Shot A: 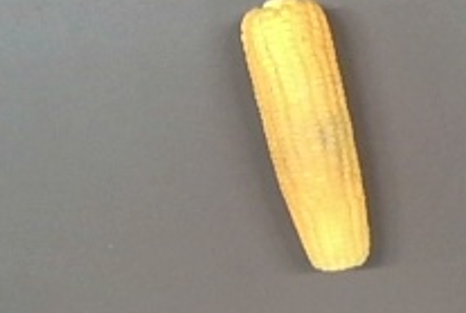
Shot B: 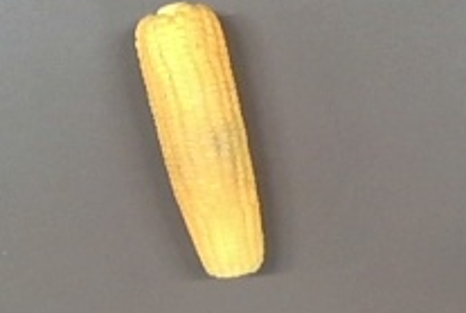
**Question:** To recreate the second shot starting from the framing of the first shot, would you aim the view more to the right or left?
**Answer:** right

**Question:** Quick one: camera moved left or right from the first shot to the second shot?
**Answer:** right

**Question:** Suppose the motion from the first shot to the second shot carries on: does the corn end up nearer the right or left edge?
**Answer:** left

